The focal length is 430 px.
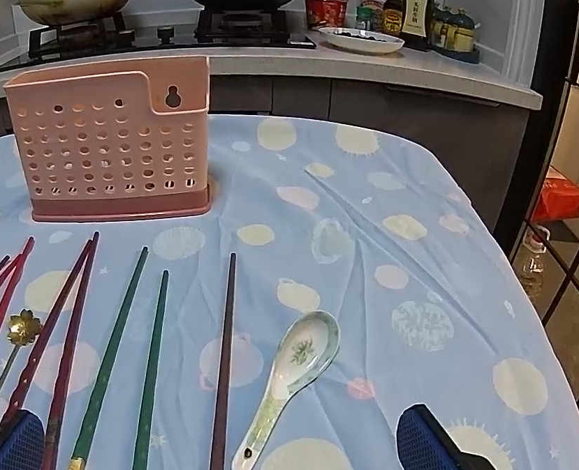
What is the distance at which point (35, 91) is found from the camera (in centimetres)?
31.9

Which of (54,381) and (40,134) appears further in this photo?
(40,134)

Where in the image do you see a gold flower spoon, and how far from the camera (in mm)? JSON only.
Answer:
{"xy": [0, 376], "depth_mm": 235}

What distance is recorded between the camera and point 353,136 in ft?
1.95

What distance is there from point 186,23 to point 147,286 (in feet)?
3.96

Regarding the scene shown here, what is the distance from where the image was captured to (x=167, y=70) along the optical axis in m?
0.39

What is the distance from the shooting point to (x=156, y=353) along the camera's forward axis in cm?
27.1

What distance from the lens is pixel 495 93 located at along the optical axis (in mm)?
891

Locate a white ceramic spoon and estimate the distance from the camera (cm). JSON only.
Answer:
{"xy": [290, 383], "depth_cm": 26.4}

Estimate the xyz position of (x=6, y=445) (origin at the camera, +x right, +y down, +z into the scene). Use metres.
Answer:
(-0.064, 0.047, 0.074)

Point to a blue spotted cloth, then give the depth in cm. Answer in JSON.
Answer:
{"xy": [394, 279], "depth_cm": 36.3}

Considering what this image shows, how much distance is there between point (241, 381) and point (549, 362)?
9.83 inches

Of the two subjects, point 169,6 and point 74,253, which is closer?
point 74,253

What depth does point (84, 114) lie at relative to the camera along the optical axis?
0.34 meters

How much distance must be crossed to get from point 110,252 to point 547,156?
1.11 meters

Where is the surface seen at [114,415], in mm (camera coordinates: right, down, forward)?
(-103, 107, 227)

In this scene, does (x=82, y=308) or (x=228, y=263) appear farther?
(x=228, y=263)

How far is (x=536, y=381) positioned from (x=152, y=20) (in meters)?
1.40

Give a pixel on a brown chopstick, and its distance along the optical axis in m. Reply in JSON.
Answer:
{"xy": [223, 397], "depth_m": 0.249}

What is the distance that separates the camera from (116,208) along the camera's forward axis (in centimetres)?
39.9

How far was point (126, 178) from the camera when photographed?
385 mm

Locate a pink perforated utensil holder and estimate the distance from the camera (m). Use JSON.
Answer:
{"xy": [112, 150], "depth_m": 0.365}
